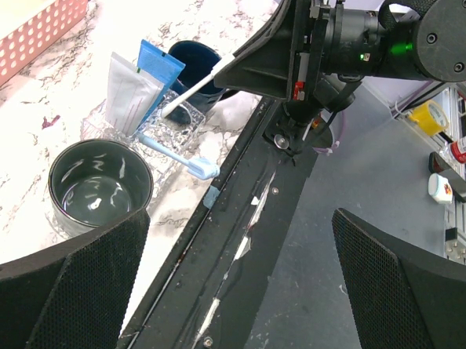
fingertips to the basket at (42, 11) (centimeters)	36.6
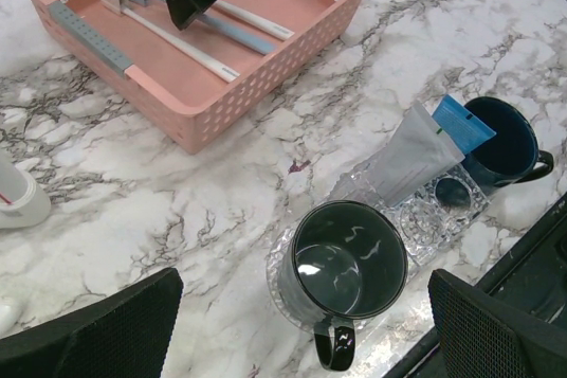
fingertips to the dark green glazed mug at (344, 264) (centimeters)	23.9
